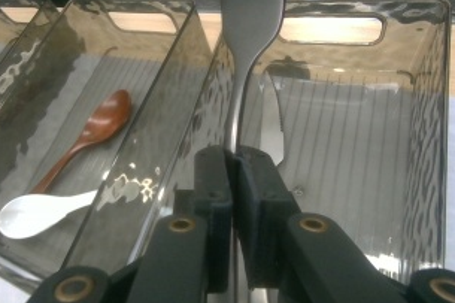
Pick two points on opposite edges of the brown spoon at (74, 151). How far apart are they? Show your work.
True size ≈ 13.4 cm
Edges: (35, 191), (129, 97)
Size in pixels = sqrt((129 - 35)^2 + (191 - 97)^2) = 133 px
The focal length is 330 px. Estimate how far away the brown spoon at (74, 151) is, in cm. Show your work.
Distance = focal length * true size / size in pixels = 330 * 13.4 / 133 = 33.2 cm
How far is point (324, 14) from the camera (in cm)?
25.5
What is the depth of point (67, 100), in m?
0.374
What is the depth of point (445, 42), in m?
0.203
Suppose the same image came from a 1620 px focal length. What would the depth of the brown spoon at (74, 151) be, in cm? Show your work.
Distance = focal length * true size / size in pixels = 1620 * 13.4 / 133 = 163.2 cm
